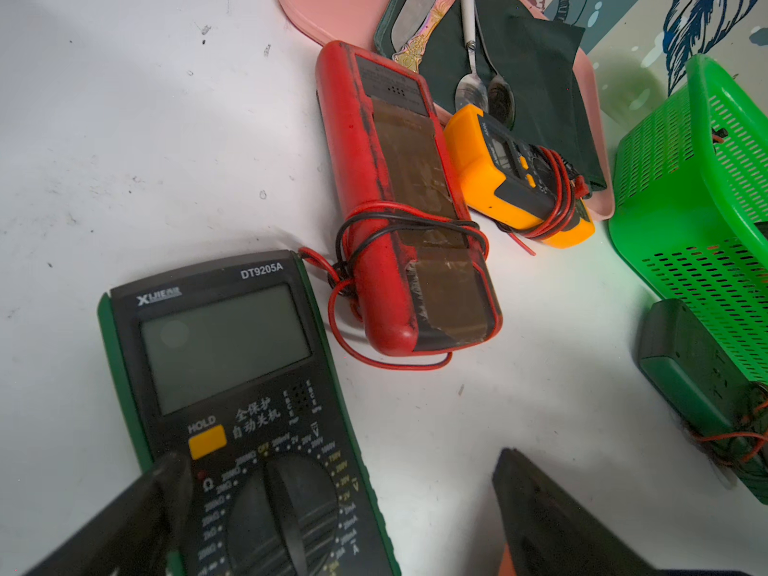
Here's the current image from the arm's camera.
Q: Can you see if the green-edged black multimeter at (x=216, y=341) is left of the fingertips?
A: yes
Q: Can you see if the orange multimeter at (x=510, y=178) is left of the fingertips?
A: no
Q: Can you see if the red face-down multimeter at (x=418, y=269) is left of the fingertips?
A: no
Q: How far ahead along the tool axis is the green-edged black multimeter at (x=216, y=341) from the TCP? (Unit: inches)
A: 1.9 inches.
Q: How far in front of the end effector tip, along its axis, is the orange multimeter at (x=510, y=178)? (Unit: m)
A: It's 0.157 metres.
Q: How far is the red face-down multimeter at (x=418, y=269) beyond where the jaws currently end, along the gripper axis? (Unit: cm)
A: Around 8.7 centimetres forward.
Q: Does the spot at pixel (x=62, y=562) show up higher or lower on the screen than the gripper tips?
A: In the 2D image, the spot at pixel (x=62, y=562) appears lower than the gripper tips.
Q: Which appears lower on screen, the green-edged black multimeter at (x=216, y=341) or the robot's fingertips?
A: In the shot, the robot's fingertips appear lower than the green-edged black multimeter at (x=216, y=341).
